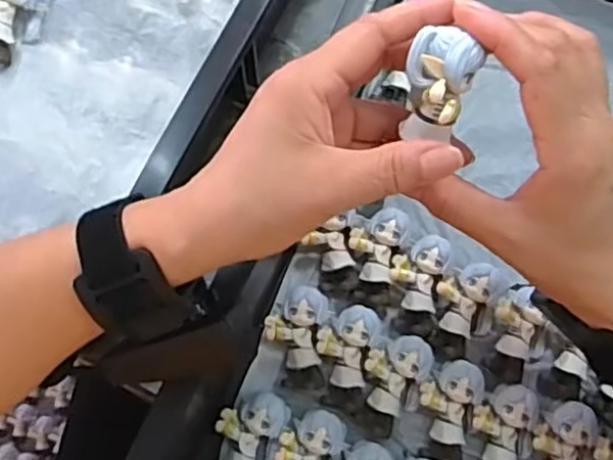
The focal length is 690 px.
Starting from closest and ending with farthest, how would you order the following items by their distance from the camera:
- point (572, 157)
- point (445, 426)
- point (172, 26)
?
point (572, 157) → point (445, 426) → point (172, 26)

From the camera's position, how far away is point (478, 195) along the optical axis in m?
0.293

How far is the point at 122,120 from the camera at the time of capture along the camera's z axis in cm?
45.1

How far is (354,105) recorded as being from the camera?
1.009 feet

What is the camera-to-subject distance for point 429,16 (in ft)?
0.909

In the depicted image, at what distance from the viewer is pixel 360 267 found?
452 millimetres

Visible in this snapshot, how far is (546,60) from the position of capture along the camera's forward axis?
26.6cm

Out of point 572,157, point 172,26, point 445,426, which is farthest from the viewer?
point 172,26

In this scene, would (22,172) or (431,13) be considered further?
(22,172)

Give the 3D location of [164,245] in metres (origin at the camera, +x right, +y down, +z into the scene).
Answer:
(-0.057, 0.006, 0.280)

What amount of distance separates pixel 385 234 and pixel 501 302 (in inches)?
3.38

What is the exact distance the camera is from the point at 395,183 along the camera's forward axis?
0.276 metres

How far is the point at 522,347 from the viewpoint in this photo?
42.4cm

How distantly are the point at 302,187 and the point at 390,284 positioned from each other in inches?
7.58

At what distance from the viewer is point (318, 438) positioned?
1.341ft

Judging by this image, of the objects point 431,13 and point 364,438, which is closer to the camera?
point 431,13

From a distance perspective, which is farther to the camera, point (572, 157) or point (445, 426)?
point (445, 426)

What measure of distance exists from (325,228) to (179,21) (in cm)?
17.0

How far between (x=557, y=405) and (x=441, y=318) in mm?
90

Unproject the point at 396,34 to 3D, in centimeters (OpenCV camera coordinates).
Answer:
(3.7, -7.9, 27.8)

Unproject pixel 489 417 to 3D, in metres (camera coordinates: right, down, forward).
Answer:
(0.112, 0.115, 0.414)

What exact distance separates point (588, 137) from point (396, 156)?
0.259 feet
